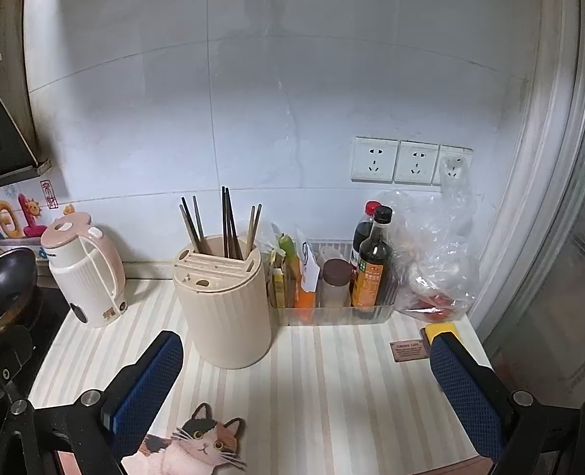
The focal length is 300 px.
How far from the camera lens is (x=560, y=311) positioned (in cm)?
40.8

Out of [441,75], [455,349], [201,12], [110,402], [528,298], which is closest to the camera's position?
[110,402]

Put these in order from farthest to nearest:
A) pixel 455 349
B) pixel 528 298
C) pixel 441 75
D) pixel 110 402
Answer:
1. pixel 528 298
2. pixel 441 75
3. pixel 455 349
4. pixel 110 402

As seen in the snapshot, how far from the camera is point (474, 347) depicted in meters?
0.51

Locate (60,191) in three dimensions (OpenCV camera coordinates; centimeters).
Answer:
(-55.6, -11.4, 55.3)

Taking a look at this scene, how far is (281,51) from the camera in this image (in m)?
0.43

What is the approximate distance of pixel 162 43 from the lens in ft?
1.34

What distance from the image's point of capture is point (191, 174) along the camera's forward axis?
0.56m

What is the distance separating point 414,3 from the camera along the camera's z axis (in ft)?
1.20

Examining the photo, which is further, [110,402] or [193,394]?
[193,394]

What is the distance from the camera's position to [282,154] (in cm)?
54.2

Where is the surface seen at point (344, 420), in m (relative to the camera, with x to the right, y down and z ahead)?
(0.081, 0.298, 0.419)

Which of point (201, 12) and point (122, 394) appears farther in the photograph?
point (201, 12)

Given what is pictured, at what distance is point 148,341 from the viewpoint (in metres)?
0.54

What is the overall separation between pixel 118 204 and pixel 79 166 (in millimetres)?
133

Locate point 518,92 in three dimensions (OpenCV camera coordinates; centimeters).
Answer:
(46.1, -30.7, 43.2)

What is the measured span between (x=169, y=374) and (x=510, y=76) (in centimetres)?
69.1

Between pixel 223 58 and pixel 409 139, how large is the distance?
37.2 centimetres

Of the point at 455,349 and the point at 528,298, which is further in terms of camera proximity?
the point at 528,298

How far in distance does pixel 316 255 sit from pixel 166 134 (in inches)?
16.04

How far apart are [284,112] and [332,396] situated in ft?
1.64

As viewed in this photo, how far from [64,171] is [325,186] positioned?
23.33 inches

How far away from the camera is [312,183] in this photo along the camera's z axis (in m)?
0.58
